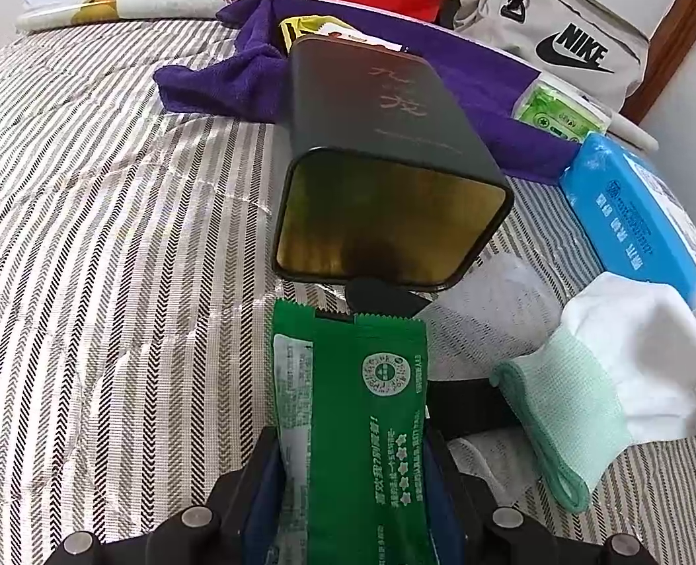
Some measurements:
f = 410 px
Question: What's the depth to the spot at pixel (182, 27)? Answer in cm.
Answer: Roughly 31.5 cm

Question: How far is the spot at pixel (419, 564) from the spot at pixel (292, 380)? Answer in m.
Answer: Roughly 0.065 m

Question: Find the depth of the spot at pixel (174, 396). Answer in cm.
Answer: Roughly 11.9 cm

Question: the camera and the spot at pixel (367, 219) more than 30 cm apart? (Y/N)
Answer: N

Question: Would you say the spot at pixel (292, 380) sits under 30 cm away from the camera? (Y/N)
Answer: Y

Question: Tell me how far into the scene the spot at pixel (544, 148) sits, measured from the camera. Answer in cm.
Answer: Roughly 25.8 cm

